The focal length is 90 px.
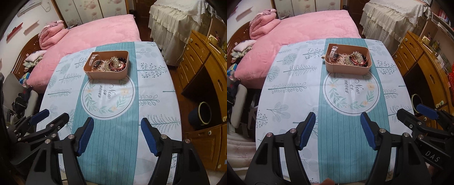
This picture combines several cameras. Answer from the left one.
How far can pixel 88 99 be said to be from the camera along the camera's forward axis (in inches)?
12.33

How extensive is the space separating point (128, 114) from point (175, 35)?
3.461 ft

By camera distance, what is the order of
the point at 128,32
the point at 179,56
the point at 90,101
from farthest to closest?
the point at 179,56
the point at 128,32
the point at 90,101

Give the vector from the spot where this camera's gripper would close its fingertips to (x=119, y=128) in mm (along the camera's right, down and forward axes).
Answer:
(6, 55, 124)

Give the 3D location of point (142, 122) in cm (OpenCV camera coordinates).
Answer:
(3.6, 3.4, 11.4)

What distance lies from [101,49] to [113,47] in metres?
0.074

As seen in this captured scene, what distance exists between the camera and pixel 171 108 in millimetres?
249

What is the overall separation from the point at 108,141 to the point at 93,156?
75 mm

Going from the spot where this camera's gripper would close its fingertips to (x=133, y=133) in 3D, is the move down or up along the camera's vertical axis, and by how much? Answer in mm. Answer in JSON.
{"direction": "down", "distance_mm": 67}

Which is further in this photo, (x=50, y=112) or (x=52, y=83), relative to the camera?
(x=52, y=83)

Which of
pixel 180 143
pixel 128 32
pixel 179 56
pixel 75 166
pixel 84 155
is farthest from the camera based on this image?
pixel 179 56

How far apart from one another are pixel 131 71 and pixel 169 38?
3.382 ft

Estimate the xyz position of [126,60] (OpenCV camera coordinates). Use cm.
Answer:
(4.1, -16.7, 36.0)

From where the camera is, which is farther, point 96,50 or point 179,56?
point 179,56

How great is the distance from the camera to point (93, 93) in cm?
32.2

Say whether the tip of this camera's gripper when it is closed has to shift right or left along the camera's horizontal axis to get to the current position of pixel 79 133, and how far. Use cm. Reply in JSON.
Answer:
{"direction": "left", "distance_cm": 4.2}

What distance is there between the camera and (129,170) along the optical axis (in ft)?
0.627

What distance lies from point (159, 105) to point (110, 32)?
3.181 ft

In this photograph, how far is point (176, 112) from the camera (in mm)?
239

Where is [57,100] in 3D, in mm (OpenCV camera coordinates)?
(-287, 12, 344)

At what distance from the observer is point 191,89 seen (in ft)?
2.432

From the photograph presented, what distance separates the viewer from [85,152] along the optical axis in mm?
232

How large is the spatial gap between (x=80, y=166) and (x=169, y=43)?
4.680 feet

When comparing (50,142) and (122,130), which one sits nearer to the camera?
(50,142)

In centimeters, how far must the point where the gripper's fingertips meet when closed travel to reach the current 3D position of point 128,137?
13.8

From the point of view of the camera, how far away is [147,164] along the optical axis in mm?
190

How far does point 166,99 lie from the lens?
0.866ft
